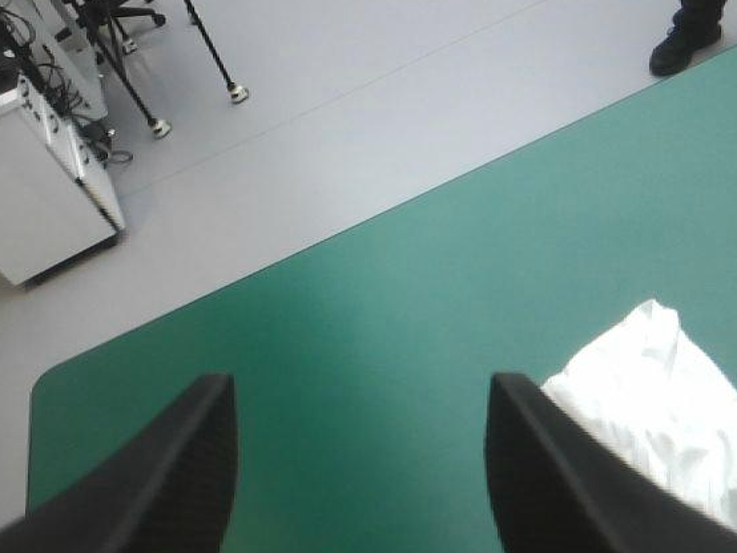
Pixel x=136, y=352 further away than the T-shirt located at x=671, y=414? Yes
